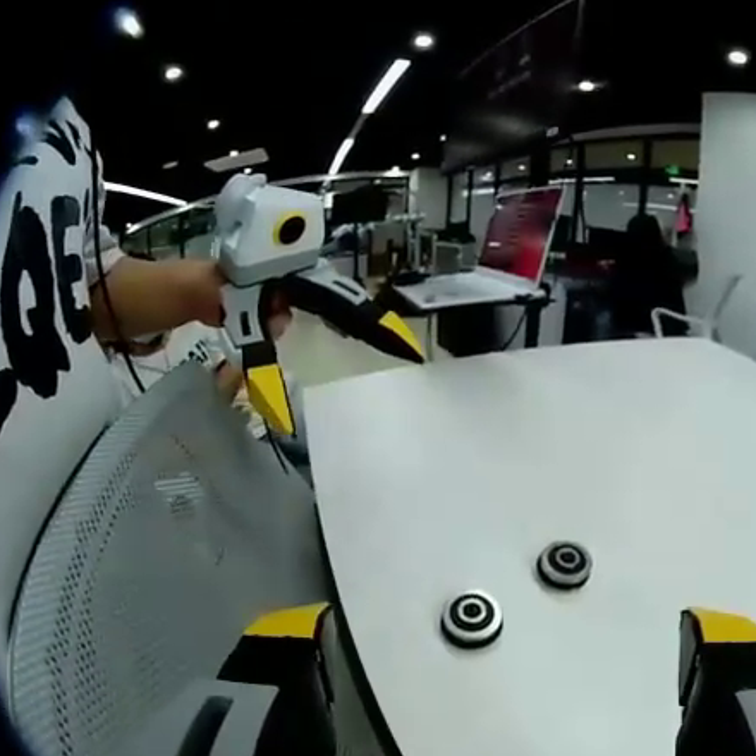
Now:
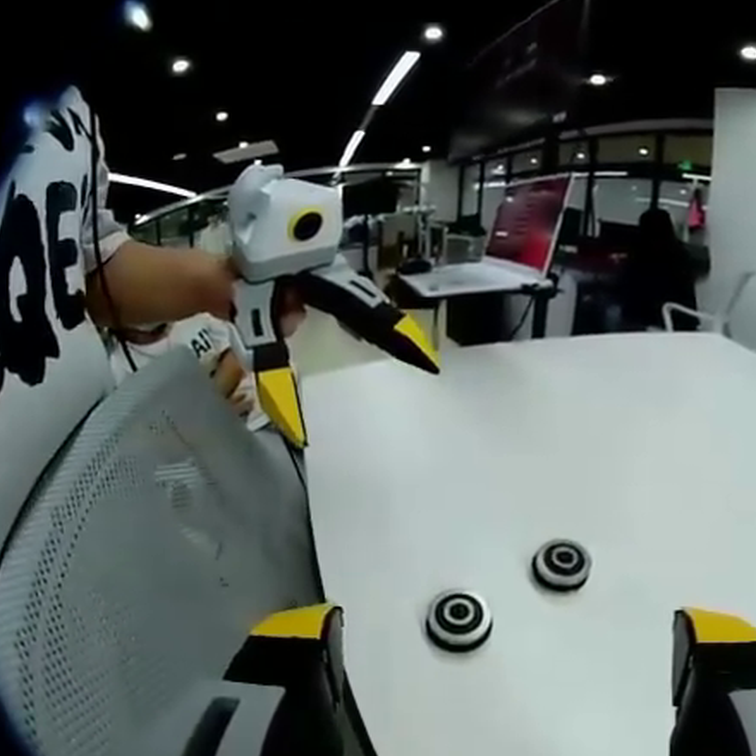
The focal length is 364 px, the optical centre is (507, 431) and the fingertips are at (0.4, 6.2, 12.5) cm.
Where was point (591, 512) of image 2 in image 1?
[589, 512]
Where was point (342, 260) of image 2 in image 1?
[326, 262]
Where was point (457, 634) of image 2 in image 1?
[471, 632]
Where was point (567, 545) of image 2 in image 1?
[570, 546]
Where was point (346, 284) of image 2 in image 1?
[330, 284]
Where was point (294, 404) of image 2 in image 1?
[282, 398]
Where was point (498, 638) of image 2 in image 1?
[508, 636]
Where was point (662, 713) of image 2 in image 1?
[667, 714]
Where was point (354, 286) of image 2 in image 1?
[338, 285]
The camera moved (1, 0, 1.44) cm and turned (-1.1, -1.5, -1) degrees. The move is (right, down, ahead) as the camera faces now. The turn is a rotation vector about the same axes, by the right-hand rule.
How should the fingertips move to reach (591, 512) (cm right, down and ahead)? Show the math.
In image 1: (589, 512)
Lens distortion: small
With the camera's turn undone = (589, 512) rotated by (1.1, 1.5, 1) degrees = (597, 507)
Disparity in x = 597 − 591 = 6 px, too small to triangulate
Depth by eye ≈ 32.7 cm
Right of the camera ≈ 7.8 cm
Down from the camera ≈ 7.6 cm
From the fingertips = (right, down, depth) − fingertips = (7.8, 7.6, 32.7) − (0.4, 6.2, 12.5) = (7.4, 1.4, 20.2) cm
Between the fingers? no
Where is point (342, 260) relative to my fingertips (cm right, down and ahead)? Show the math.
In image 1: (326, 262)
Lens distortion: too large to triangulate
Depth by eye ≈ 23.4 cm
Right of the camera ≈ -12.5 cm
Down from the camera ≈ -13.0 cm
From the fingertips = (right, down, depth) − fingertips = (-12.5, -13.0, 23.4) − (0.4, 6.2, 12.5) = (-12.9, -19.2, 10.9) cm
Between the fingers? no
